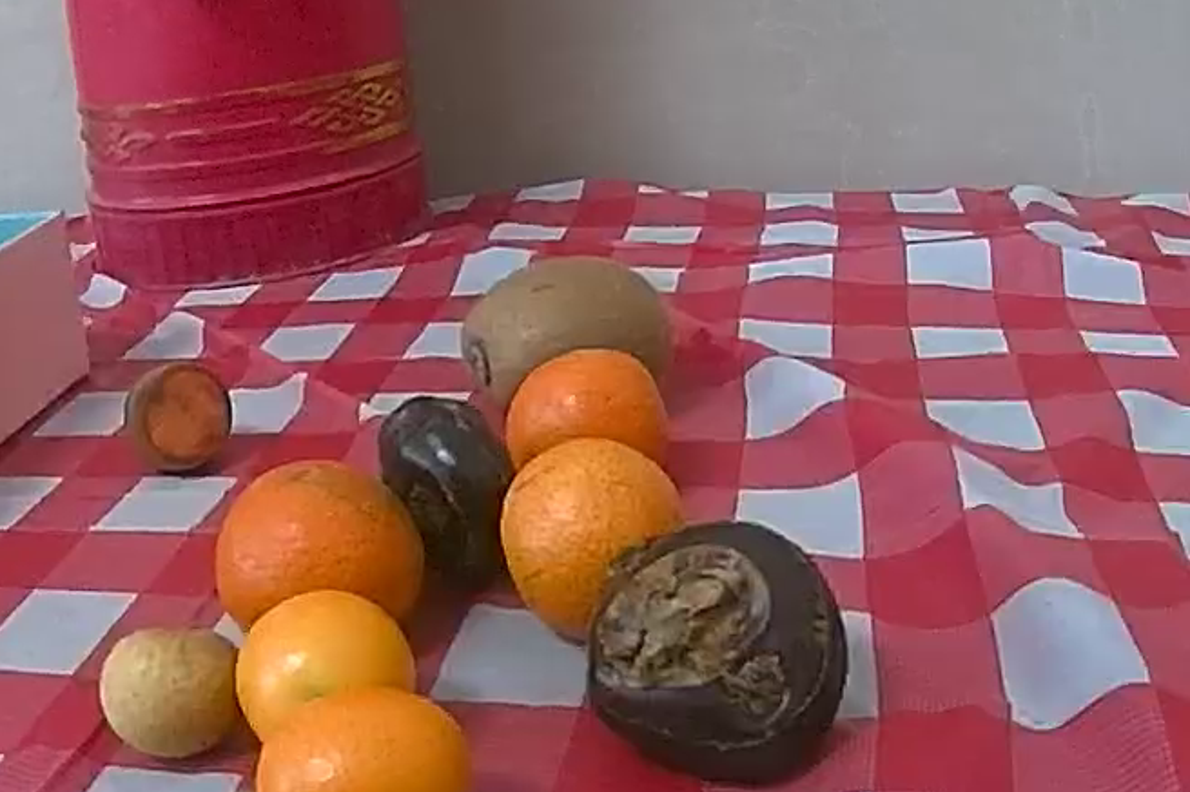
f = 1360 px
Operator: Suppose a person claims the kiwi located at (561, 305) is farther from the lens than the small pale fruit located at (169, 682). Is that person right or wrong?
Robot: right
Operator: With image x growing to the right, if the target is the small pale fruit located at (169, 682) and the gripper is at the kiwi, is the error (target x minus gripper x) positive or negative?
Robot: negative
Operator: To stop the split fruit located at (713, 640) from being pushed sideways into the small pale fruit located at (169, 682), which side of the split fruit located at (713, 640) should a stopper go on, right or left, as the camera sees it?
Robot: left
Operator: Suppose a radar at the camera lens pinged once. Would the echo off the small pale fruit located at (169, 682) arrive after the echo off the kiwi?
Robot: no
